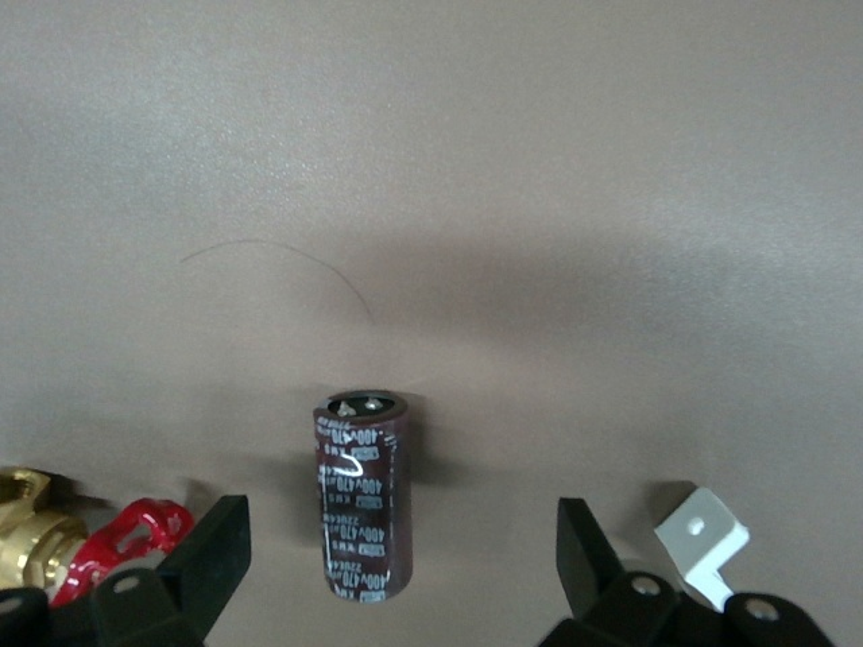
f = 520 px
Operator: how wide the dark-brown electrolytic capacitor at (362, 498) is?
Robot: 2.8 cm
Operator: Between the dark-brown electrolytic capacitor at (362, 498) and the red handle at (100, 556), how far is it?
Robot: 7.4 cm
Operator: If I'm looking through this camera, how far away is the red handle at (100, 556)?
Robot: 14.6 cm
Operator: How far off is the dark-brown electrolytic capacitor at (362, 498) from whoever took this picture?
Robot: 15.9 cm
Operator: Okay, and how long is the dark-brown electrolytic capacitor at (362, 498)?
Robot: 6.7 cm
